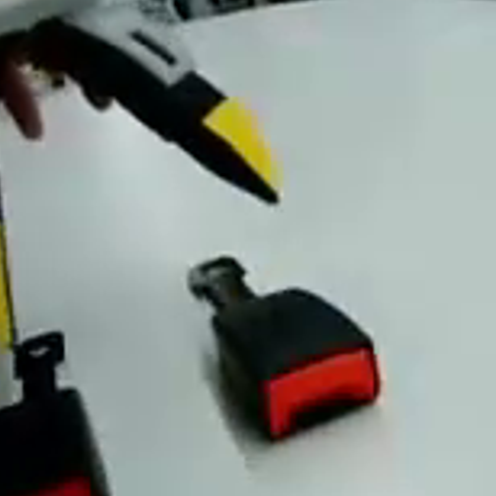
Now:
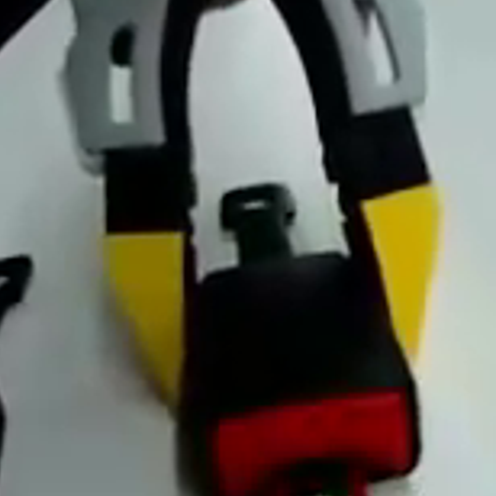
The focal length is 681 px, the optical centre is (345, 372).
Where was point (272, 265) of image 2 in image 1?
[249, 296]
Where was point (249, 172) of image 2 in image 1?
[196, 252]
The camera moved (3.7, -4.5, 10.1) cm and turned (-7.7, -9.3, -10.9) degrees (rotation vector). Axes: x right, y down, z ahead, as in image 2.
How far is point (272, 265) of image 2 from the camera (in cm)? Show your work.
Same point in image 1: (249, 296)
Lens distortion: small
Without the rotation = (249, 296) rotated by (7.7, 9.3, 10.9) degrees = (384, 196)
Disparity in x = 384 - 272 = 112 px
Pixels from centre = 384 - 345 = 39 px
Depth = (focal length * move right - pixels from centre * move ahead) / disparity = (681 * 3.7 - 39 * 10.1) / 112 = (2519.7 - 393.9) / 112 = 2125.8 / 112 = 19.0 cm
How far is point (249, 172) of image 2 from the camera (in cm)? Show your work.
Same point in image 1: (196, 252)
Lens distortion: too large to triangulate
Estimated depth ~ 28.5 cm
